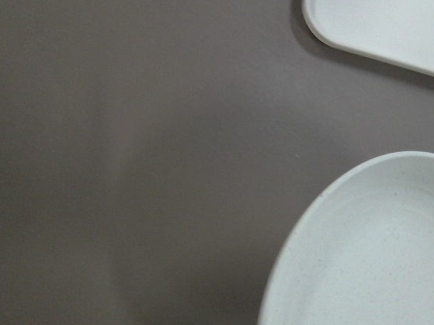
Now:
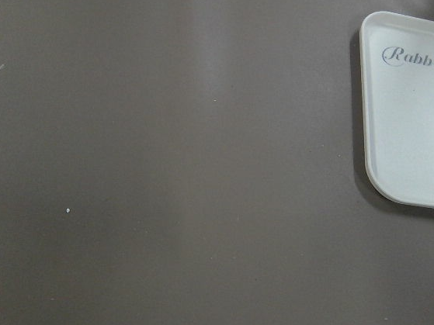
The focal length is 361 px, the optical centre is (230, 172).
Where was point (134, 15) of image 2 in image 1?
out of view
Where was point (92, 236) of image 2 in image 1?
out of view
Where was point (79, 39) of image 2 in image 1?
out of view
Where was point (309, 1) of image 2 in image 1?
out of view
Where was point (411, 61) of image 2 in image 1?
out of view
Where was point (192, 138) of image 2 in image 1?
out of view
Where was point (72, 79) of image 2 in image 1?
out of view
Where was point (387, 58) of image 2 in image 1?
out of view
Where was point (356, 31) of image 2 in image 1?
out of view
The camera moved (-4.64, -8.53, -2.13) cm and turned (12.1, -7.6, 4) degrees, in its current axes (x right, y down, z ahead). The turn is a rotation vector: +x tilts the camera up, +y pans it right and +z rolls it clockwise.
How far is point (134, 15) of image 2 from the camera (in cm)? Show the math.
In image 1: out of view, so can't triangulate
Depth by eye ≈ 35.6 cm
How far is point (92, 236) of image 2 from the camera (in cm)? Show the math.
In image 1: out of view, so can't triangulate
Depth by eye ≈ 27.6 cm
